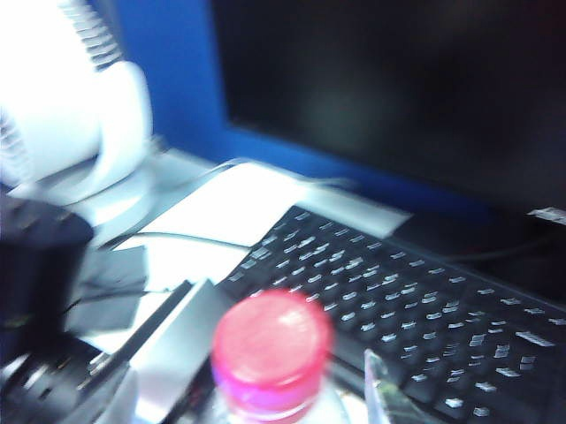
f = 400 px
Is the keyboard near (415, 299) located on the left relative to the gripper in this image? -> no
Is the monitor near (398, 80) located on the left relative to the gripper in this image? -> no
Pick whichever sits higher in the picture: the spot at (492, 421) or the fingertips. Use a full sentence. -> The fingertips are higher in the picture.
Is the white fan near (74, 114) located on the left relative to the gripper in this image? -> yes
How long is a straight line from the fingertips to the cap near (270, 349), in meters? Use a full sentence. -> Right now, the cap near (270, 349) is 0.027 meters from the gripper tips.
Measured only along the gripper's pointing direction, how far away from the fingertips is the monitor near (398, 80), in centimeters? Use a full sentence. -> Ignoring sideways offset, the monitor near (398, 80) is ahead of the fingertips along the tool axis by 23.6 centimeters.
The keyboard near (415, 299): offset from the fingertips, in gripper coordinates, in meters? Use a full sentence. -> The hand-frame displacement from the fingertips to the keyboard near (415, 299) is 0.119 meters to the right, 0.177 meters down and 0.209 meters forward.
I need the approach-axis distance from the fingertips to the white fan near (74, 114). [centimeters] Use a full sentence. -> For the fingertips to be even with the white fan near (74, 114), the arm must advance 36.9 centimeters.
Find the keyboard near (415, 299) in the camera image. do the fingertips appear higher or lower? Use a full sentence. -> The fingertips are lower in the camera image.
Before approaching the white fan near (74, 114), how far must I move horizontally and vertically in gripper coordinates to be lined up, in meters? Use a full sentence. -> To line the gripper up with the white fan near (74, 114) in its own frame, it should move 0.234 meters to the left and 0.061 meters down.
